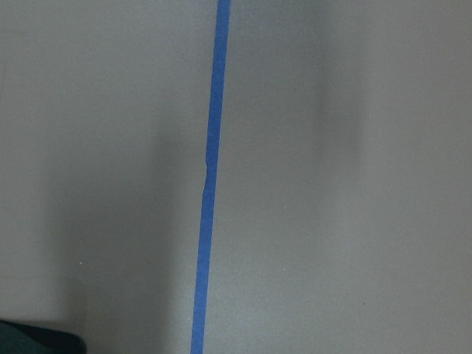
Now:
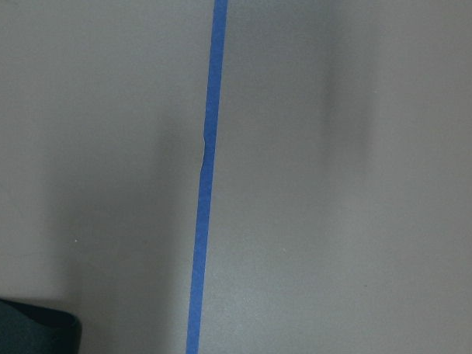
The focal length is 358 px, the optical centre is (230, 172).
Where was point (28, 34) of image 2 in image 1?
[33, 63]
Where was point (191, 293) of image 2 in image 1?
[194, 313]
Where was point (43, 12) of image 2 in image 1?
[48, 42]
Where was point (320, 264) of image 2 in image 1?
[319, 282]
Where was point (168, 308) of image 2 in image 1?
[172, 328]
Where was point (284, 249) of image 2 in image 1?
[284, 269]
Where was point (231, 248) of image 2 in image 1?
[233, 269]
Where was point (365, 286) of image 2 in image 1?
[363, 303]
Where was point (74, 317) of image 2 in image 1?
[79, 339]
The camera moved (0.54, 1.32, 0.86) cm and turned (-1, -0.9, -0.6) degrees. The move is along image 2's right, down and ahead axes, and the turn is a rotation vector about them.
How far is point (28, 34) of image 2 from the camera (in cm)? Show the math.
In image 1: (33, 63)
Lens distortion: small
Without the rotation = (33, 63) rotated by (1, 0.9, 0.6) degrees = (40, 55)
Shift in y = 55 − 34 = 21 px
Pixels from centre = 55 − 172 = -117 px
Depth = (focal length × move down − pixels from centre × move ahead) / shift = (358 × 1.32 − (-117) × 0.86) / 21 = (472.56 − (-100.62)) / 21 = 573.18 / 21 = 27.3 cm
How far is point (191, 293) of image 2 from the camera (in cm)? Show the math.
In image 1: (194, 313)
Lens distortion: small
Without the rotation = (194, 313) rotated by (1, 0.9, 0.6) degrees = (198, 305)
Shift in y = 305 − 293 = 12 px
Pixels from centre = 305 − 172 = 133 px
Depth = (focal length × move down − pixels from centre × move ahead) / shift = (358 × 1.32 − 133 × 0.86) / 12 = (472.56 − 114.38) / 12 = 358.18 / 12 = 29.8 cm
